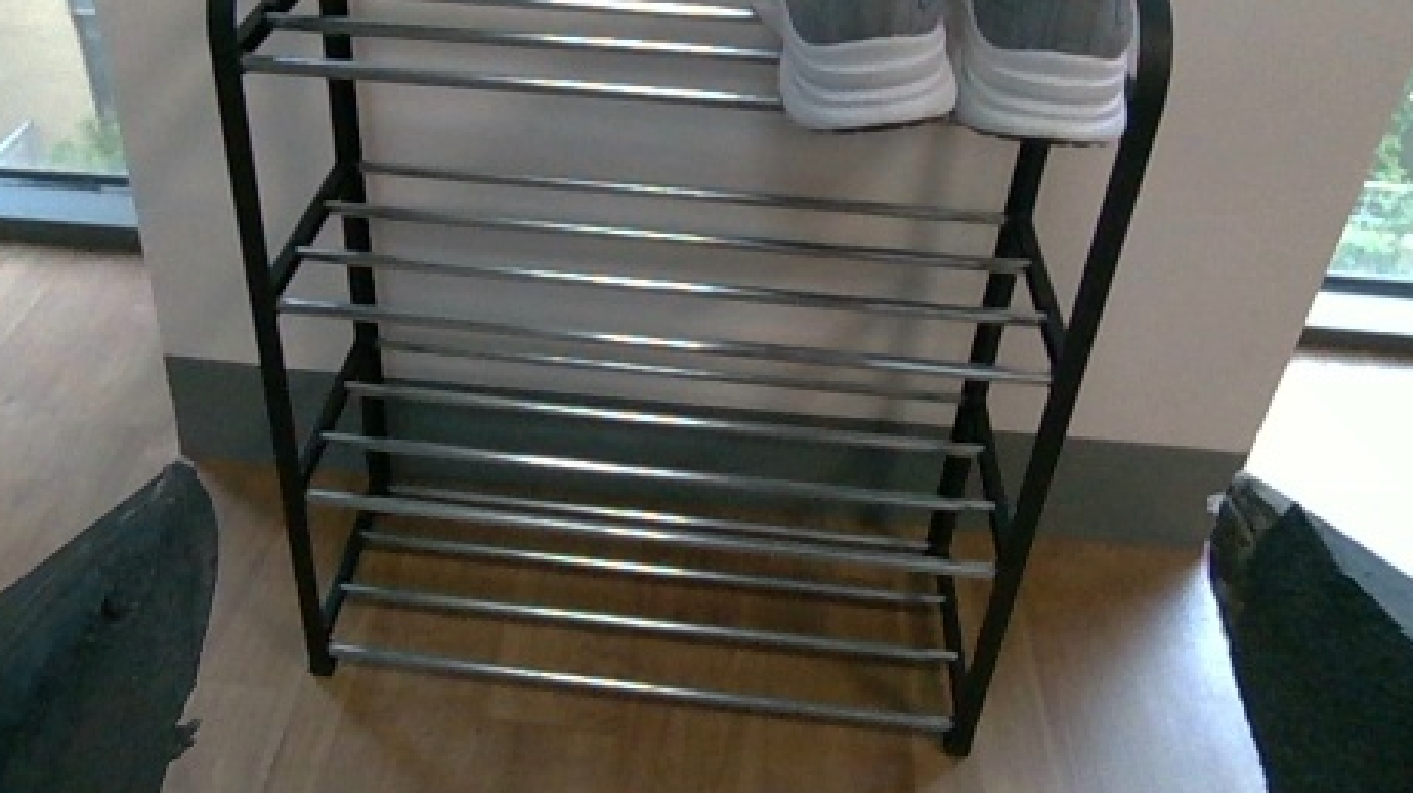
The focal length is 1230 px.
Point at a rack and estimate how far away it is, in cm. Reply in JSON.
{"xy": [855, 539], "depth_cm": 96.5}
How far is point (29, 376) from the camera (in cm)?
120.0
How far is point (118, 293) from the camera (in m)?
1.314
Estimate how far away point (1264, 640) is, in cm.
9.1
